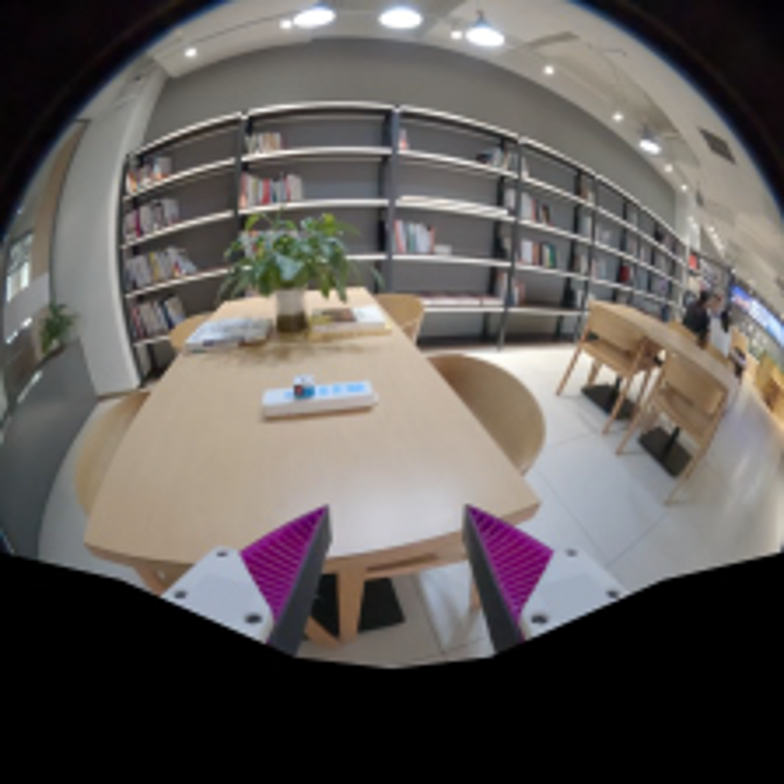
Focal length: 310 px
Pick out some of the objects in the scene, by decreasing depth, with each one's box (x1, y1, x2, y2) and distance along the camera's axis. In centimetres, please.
- metal bookshelf: [119, 102, 686, 371], 238.6 cm
- wooden chair: [556, 308, 658, 434], 157.2 cm
- wooden chair: [374, 294, 424, 343], 132.2 cm
- wooden chair: [168, 312, 210, 354], 100.2 cm
- book: [308, 304, 388, 336], 84.1 cm
- book: [182, 318, 270, 354], 75.7 cm
- wooden chair: [430, 354, 546, 472], 73.8 cm
- white power strip: [262, 382, 378, 416], 52.9 cm

